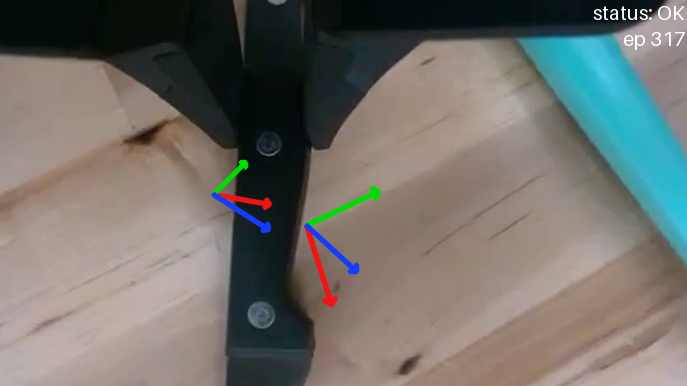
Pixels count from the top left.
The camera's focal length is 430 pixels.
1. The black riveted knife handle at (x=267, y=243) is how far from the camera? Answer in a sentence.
The camera depth at the black riveted knife handle at (x=267, y=243) is 0.096 m.
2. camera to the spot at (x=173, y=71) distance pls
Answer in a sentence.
Measured from the camera, the spot at (x=173, y=71) is 0.064 m away.
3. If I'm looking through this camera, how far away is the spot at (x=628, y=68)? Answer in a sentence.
The distance from the camera to the spot at (x=628, y=68) is 0.110 m.
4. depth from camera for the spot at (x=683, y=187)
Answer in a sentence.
The camera's distance to the spot at (x=683, y=187) comes out to 0.105 m.
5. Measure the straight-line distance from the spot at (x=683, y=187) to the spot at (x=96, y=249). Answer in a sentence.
A string stretched from the spot at (x=683, y=187) to the spot at (x=96, y=249) would measure 0.143 m.
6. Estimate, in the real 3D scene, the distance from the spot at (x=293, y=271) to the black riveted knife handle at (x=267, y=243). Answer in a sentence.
A string stretched from the spot at (x=293, y=271) to the black riveted knife handle at (x=267, y=243) would measure 0.013 m.
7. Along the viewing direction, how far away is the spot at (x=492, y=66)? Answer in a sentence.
The distance between the lens and the spot at (x=492, y=66) is 0.121 m.
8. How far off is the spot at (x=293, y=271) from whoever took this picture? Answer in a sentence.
The estimated depth of the spot at (x=293, y=271) from the camera is 0.105 m.
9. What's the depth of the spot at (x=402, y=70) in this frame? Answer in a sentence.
From the lens, the spot at (x=402, y=70) is about 0.119 m away.
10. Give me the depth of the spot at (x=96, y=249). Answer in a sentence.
The estimated depth of the spot at (x=96, y=249) from the camera is 0.101 m.
